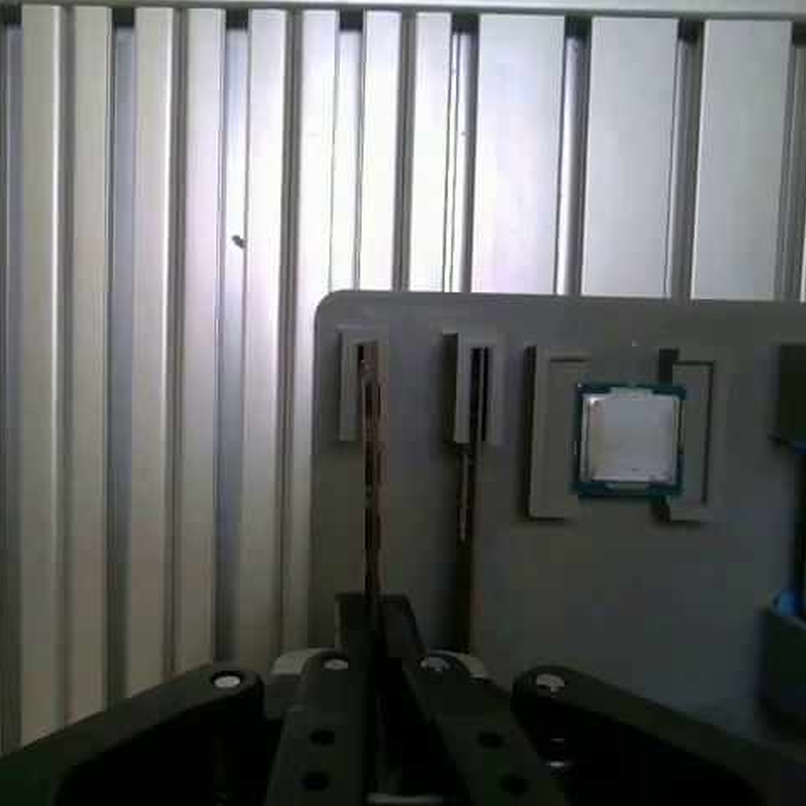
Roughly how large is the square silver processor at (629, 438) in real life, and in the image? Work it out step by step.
Actual size ≈ 3.3 cm
Endpoints: (627, 485), (632, 387)
Size in pixels = √((632 − 627)² + (485 − 387)²) = 98 px
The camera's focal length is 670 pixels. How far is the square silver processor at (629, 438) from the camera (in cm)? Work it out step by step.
Distance from the camera = focal length × actual size ÷ size in pixels = 670 × 3.3 ÷ 98 = 22.6 cm
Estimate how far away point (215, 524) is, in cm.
24.0
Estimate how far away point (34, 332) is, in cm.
23.6
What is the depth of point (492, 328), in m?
0.23
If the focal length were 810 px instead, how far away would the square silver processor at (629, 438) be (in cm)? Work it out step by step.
Distance from the camera = focal length × actual size ÷ size in pixels = 810 × 3.3 ÷ 98 = 27.3 cm
